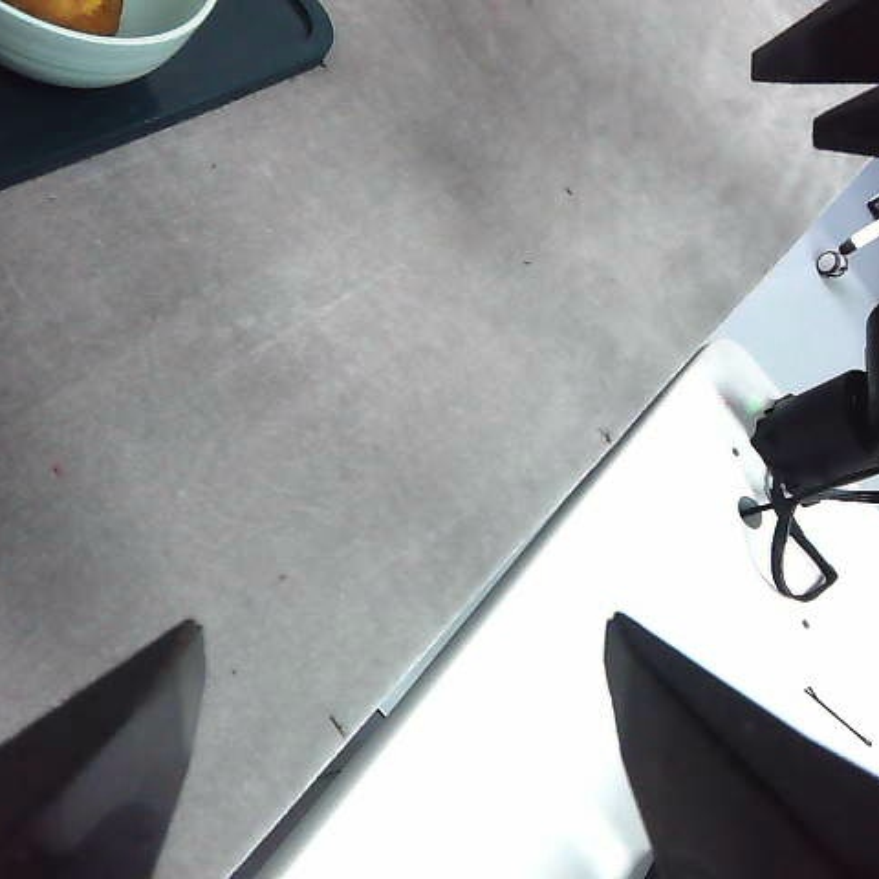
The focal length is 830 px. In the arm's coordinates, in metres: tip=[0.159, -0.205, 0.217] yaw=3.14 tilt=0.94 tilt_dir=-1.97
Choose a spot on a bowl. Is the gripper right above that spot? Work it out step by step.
Bowl: at (41, 50)
Going straight down, the gripper lands at: (138, 774)
Error right in the image: about -0.081 m
Error up in the image: about 0.234 m
Image right, in the arm's axes = (cos(yaw), sin(yaw)) = (cos(3.14), sin(3.14)) = (-1.000, 0.002)
Image up, in the arm's axes = (-sin(yaw), cos(yaw)) = (-0.002, -1.000)
Move = error right * image right + error up * image up = -0.081 * (-1.000, 0.002) + 0.234 * (-0.002, -1.000) = (0.081, -0.234) m
Target = tip + move = (0.159, -0.205) + (0.081, -0.234) = (0.240, -0.439) m
Length of the move = sqrt(0.081^2 + (-0.234)^2) = 0.248 m
Lined up (within 0.02 m)? 0.248 >= 0.02, so no
